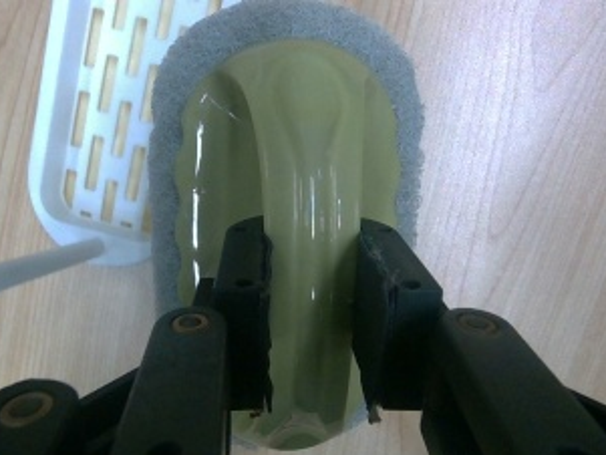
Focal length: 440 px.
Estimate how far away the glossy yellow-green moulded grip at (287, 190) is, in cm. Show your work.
Physical span ≈ 9.5 cm
Edge pixels: (287, 41), (287, 447)
Span in the image = 447 - 41 = 406 px
Distance from the camera = focal length · physical span / span in the image = 440 · 9.5 / 406 = 10.3 cm
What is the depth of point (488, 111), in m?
0.167
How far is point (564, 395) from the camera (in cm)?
5.6
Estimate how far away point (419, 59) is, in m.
0.167
